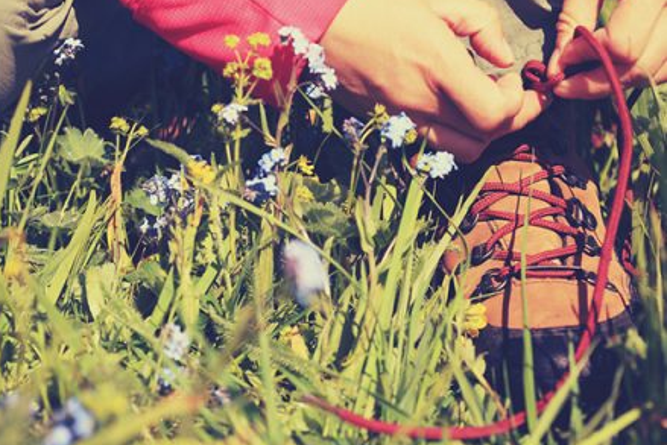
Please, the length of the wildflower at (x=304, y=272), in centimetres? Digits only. 3.0
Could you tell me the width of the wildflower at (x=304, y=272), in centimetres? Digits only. 1.8
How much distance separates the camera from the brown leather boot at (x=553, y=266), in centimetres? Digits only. 74.2
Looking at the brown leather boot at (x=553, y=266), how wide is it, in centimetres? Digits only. 10.0
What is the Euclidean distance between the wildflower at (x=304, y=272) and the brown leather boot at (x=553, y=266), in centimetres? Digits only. 19.3
